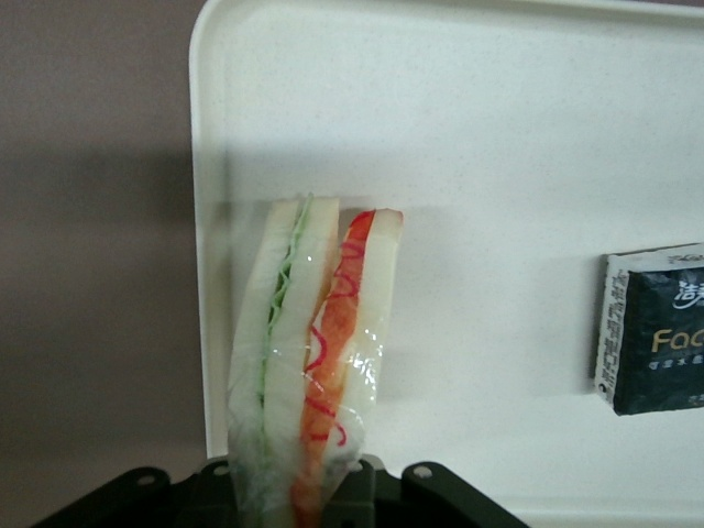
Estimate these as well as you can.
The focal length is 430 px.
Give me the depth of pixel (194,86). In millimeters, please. Somewhere near 172 mm.
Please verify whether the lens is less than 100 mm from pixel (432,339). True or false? False.
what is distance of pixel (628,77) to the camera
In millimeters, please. Around 177 mm.
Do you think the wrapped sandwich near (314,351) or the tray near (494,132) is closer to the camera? Pretty sure it's the wrapped sandwich.
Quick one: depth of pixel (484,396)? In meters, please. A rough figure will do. Roughly 0.22 m from the viewpoint.
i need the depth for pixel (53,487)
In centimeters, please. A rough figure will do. Somewhere near 23 cm.
